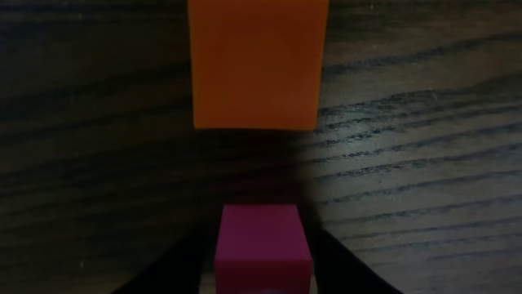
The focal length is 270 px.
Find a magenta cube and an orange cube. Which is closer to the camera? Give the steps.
Magenta cube: at (263, 245), depth: about 7.3 cm
Orange cube: at (254, 65), depth: about 5.3 cm
Compare the depths: 5.3 < 7.3
Closer: orange cube
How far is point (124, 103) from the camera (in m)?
0.079
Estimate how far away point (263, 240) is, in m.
0.075
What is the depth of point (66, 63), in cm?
7.5
